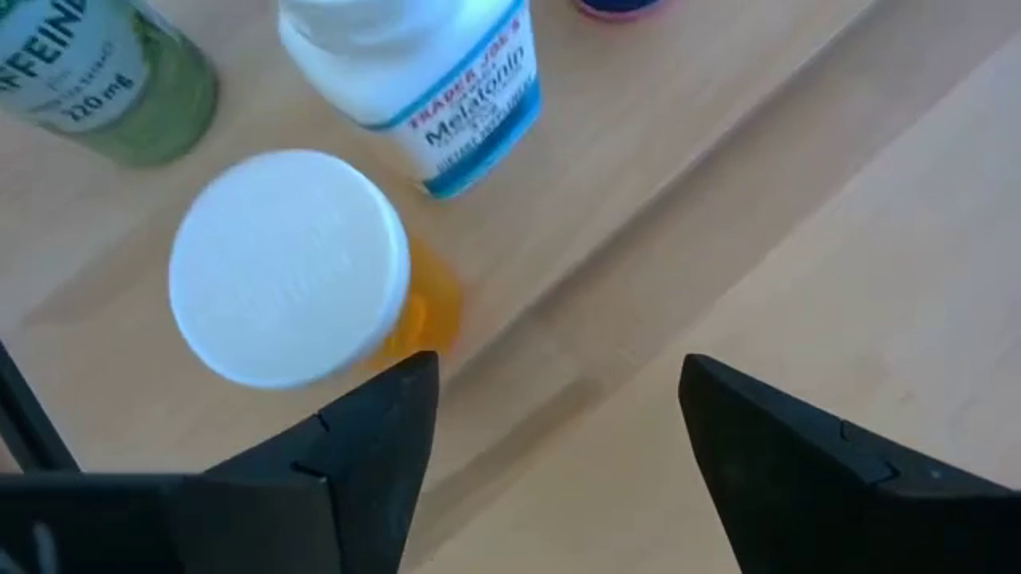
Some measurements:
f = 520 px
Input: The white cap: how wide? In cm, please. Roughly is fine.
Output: 4 centimeters
